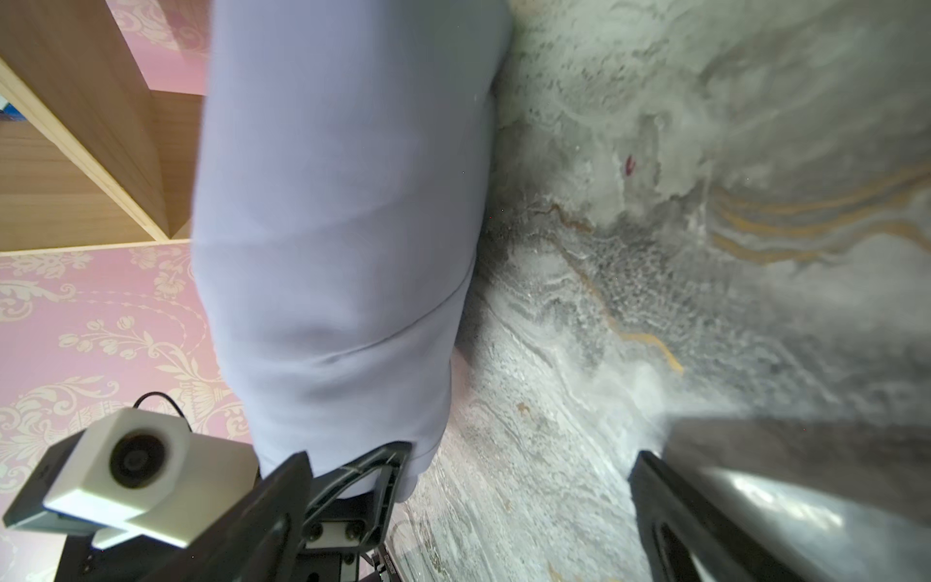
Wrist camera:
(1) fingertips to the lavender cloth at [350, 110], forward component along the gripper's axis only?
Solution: Around 0.023 m.
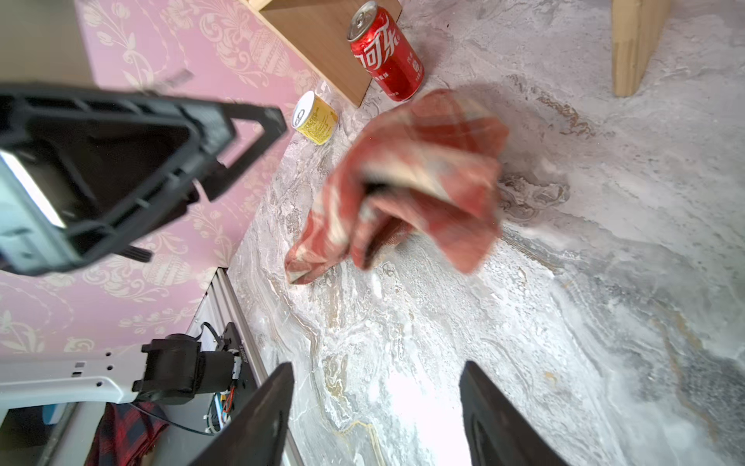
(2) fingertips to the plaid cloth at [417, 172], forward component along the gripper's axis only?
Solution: Around 0.107 m.
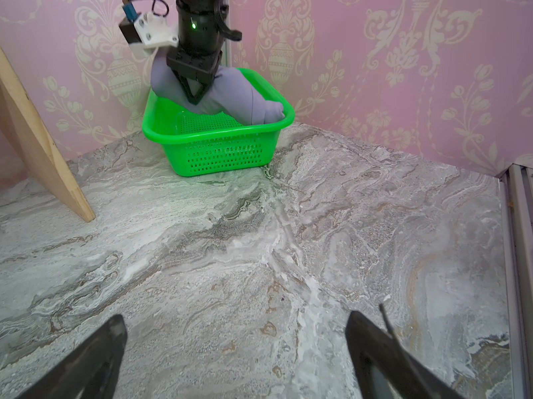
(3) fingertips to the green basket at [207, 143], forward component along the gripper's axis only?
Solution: Around 0.300 m.
